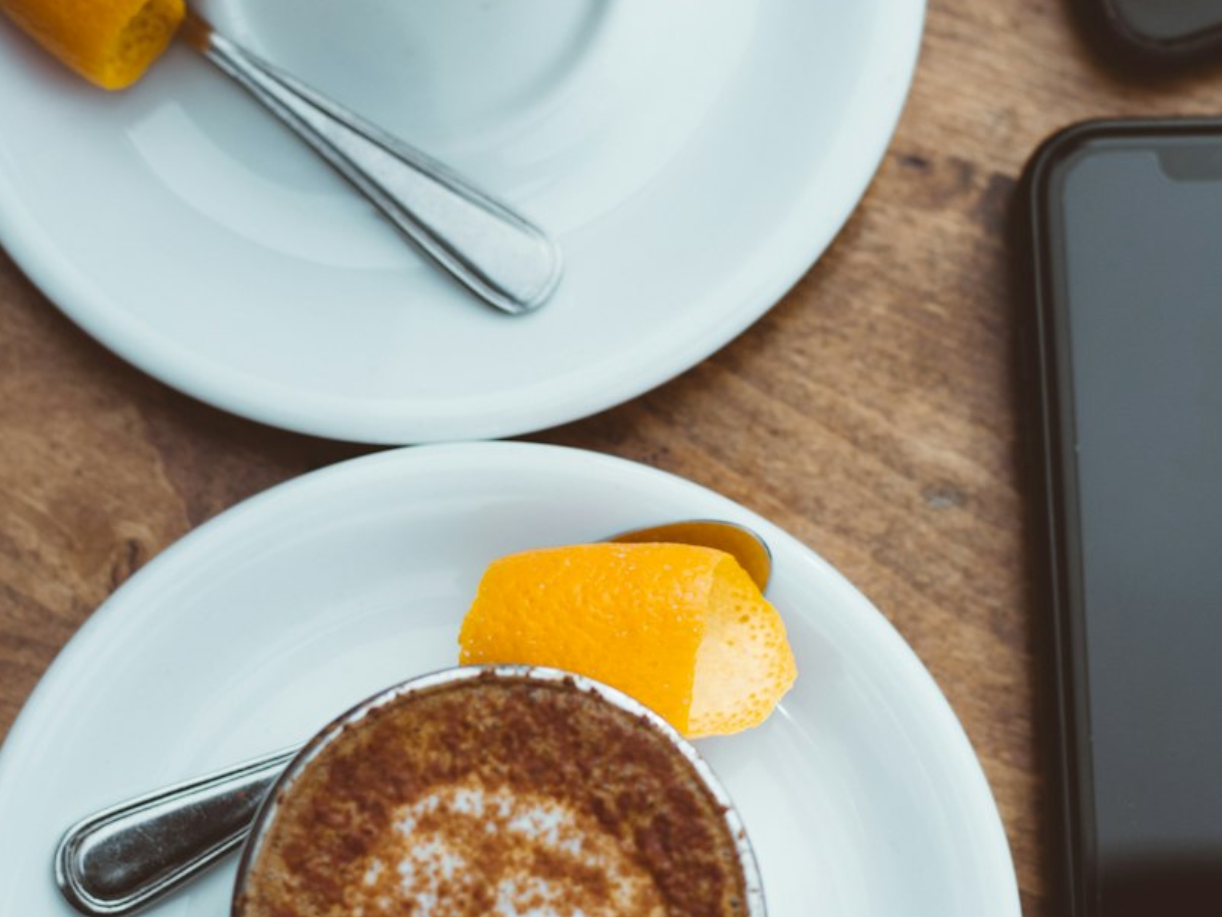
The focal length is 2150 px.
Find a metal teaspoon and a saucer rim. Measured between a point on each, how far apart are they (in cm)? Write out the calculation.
Metal teaspoon: at (226, 799), depth ≈ 31.9 cm
Saucer rim: at (611, 362), depth ≈ 33.1 cm
Difference in the image plane ≈ 8.7 cm
Depth difference = 33.1 - 31.9 = 1.2 cm
Distance = √(difference in the image plane² + depth difference²) = √(8.7² + 1.2²) = 8.8 cm
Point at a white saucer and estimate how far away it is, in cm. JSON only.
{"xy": [503, 82], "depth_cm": 35.1}
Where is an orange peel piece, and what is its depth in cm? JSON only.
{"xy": [638, 629], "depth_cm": 30.7}
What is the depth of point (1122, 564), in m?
0.347
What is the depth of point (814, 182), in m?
0.337
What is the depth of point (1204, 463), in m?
0.350
